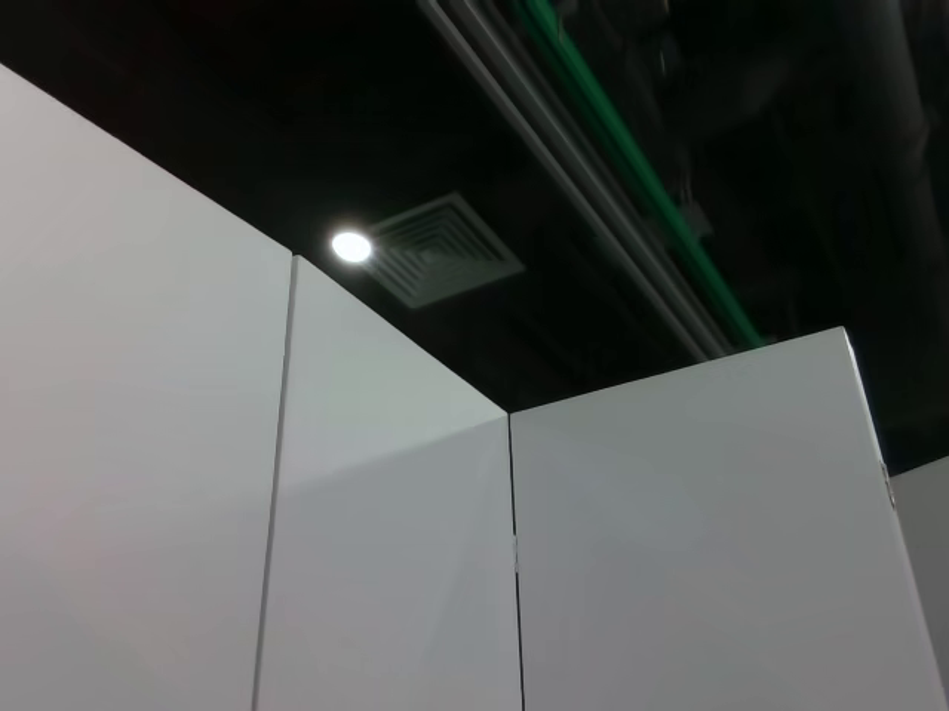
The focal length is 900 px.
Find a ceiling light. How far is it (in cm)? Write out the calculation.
Pixel: (350, 245)
Opposite edges: (332, 247), (371, 247)
Size in pixels = 371 − 332 = 39 px
Actual size ≈ 15.0 cm
Distance from the camera = focal length × actual size ÷ size in pixels = 900 × 15.0 ÷ 39 = 346.2 cm
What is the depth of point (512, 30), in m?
2.502
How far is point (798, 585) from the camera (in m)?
0.891
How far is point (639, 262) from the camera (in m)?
3.494
